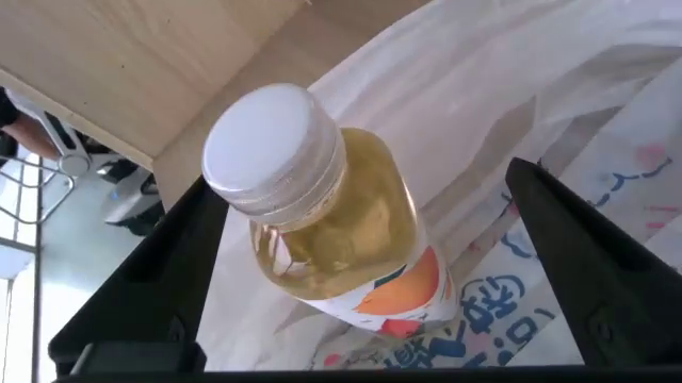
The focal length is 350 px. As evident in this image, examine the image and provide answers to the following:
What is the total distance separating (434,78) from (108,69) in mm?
430

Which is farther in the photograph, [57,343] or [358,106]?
[358,106]

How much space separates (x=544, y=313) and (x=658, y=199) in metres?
0.090

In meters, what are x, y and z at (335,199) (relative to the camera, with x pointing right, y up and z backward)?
(-0.002, -0.003, -0.114)

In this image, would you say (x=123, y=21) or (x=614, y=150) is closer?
(x=614, y=150)

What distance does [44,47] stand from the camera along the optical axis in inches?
15.41

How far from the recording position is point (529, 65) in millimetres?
209

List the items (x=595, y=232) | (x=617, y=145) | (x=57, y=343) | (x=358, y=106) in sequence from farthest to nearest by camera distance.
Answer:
(x=617, y=145) > (x=358, y=106) > (x=595, y=232) > (x=57, y=343)

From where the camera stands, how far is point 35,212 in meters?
2.459

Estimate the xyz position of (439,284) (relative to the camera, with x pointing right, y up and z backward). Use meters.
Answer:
(0.048, -0.046, -0.169)

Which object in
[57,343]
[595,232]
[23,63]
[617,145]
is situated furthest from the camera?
[23,63]

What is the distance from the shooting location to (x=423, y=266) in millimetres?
146

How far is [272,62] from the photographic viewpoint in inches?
19.04

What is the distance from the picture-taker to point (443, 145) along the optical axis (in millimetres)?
228

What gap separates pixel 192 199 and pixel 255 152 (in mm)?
21

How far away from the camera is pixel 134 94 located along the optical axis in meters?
0.463

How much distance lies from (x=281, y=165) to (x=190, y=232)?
0.095 feet

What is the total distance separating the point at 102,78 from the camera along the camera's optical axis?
0.435 metres

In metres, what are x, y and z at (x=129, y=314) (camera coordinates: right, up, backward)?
(-0.042, -0.025, -0.069)

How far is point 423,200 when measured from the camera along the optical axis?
24.4 cm

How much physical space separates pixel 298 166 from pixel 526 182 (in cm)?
6.9

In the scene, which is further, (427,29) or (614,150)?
(614,150)

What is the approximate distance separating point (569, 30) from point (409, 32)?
0.307 feet
